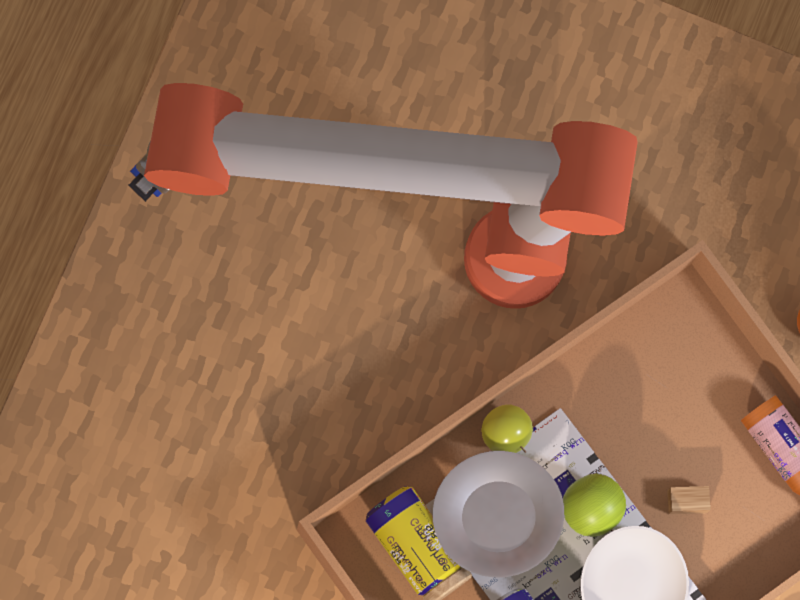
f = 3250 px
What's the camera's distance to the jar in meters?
3.84 m.
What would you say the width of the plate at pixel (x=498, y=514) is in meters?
0.15 m.
